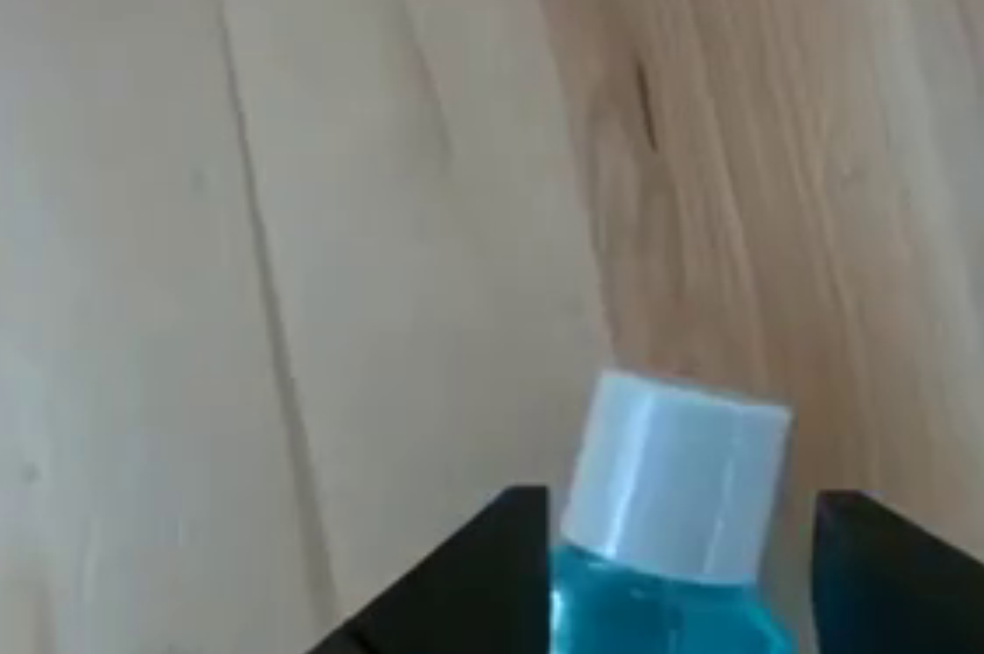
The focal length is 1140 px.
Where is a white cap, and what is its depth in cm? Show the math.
Location: (670, 498)
Endpoints: (578, 459), (773, 501)
Size in the image = √((773 - 578)² + (501 - 459)²) = 199 px
Real size ≈ 2.2 cm
Depth = focal length × real size / size in the image = 1140 × 2.2 / 199 = 12.6 cm
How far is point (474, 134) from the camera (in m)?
0.145
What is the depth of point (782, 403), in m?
0.137
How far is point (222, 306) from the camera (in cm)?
15.3
